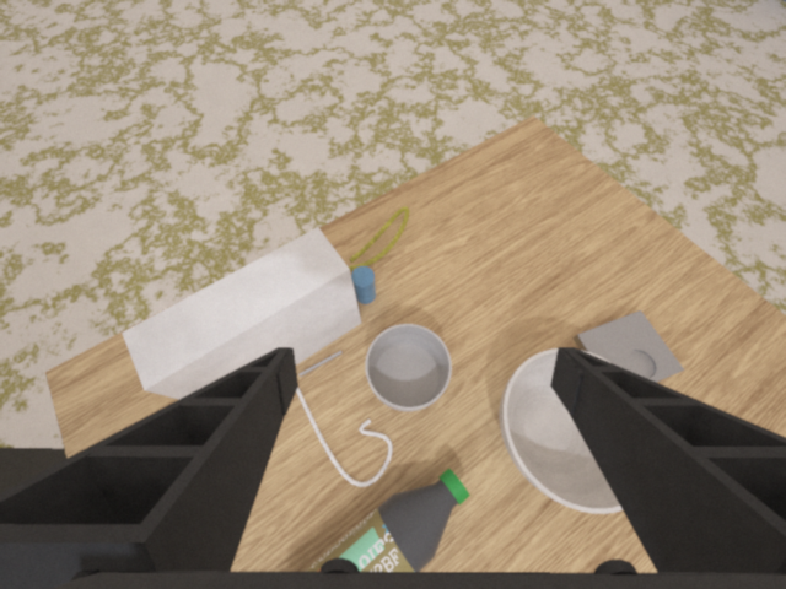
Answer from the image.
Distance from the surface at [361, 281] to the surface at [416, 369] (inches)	4.9 inches
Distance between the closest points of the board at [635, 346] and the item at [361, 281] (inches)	10.0 inches
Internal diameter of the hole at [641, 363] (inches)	1.3 inches
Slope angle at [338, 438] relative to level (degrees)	0 deg
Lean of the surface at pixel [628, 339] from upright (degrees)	90 deg
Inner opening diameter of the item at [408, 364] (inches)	3.4 inches
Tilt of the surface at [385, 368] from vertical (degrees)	90 deg
